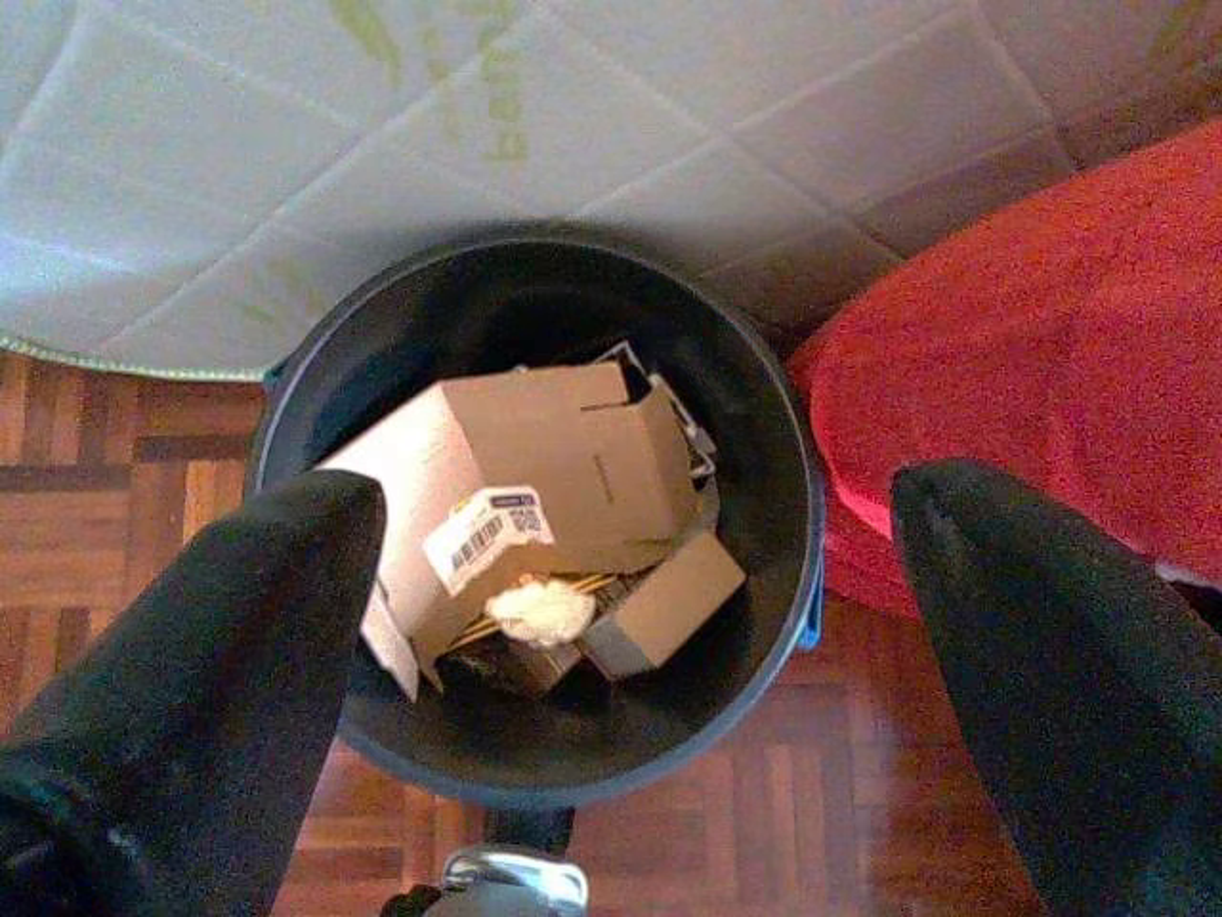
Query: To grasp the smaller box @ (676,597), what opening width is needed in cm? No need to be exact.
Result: 4
